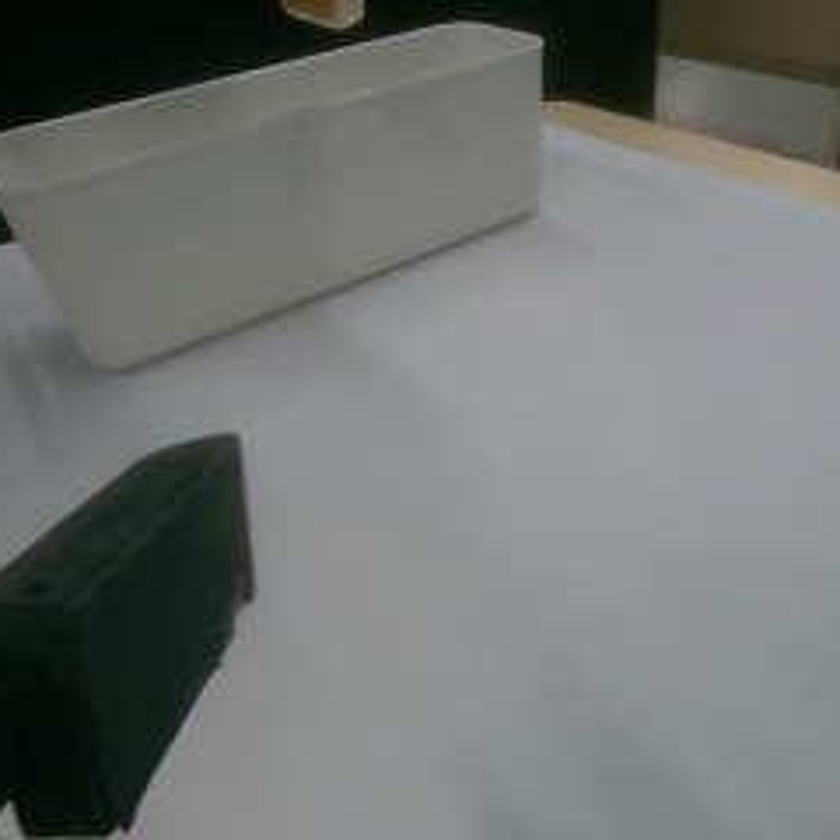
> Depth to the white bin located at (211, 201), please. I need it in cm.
33.5
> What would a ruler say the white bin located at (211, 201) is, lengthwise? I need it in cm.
25.4
